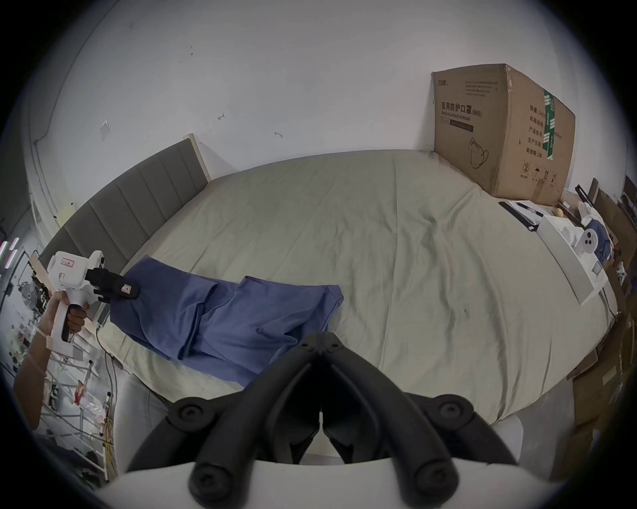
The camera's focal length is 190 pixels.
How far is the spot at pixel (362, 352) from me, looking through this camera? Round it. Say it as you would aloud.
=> twenty-three centimetres
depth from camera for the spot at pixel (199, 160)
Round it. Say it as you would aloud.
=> one hundred one centimetres
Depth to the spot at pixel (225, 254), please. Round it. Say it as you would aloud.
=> forty-four centimetres
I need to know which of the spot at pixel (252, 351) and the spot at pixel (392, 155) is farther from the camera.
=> the spot at pixel (392, 155)
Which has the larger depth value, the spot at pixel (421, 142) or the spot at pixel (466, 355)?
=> the spot at pixel (421, 142)
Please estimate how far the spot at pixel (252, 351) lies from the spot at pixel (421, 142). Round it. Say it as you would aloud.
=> one hundred twenty-four centimetres
